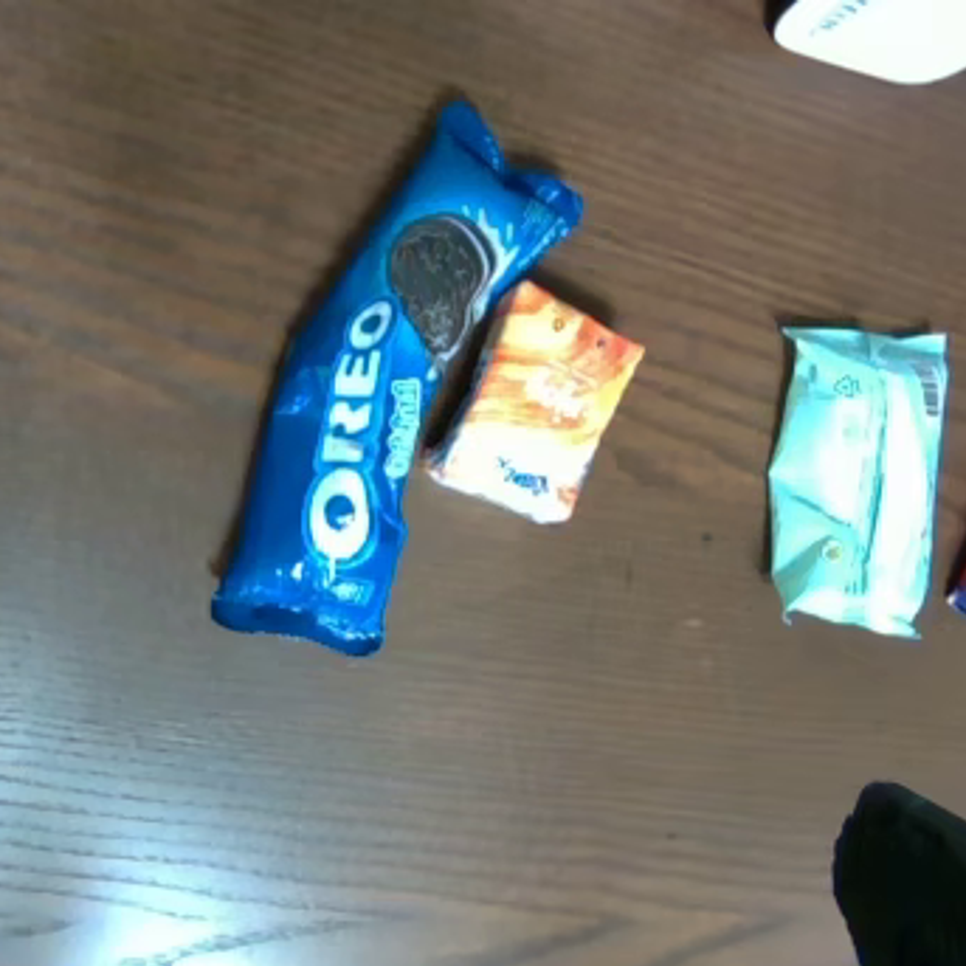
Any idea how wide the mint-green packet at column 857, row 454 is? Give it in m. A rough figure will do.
0.06 meters.
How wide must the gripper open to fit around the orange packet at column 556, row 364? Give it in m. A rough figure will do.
0.05 meters.
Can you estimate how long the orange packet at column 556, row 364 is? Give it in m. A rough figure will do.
0.07 meters.
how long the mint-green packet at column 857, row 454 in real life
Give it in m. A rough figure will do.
0.12 meters.
